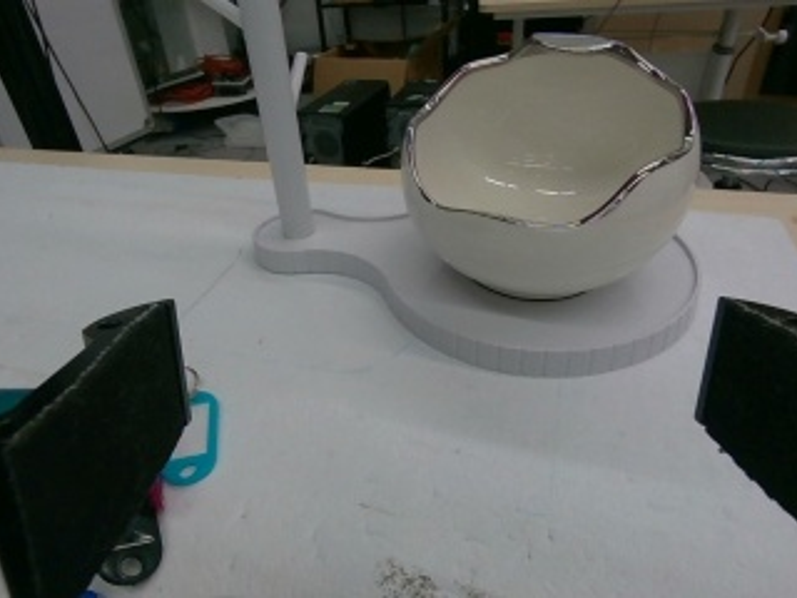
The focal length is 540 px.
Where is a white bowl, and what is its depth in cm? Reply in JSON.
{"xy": [549, 163], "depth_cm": 29.7}
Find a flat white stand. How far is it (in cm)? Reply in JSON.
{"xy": [452, 327], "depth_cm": 25.4}
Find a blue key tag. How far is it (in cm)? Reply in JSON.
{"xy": [190, 449], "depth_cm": 22.1}
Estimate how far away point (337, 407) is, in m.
0.236
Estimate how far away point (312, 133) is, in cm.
163.3
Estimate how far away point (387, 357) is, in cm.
25.9
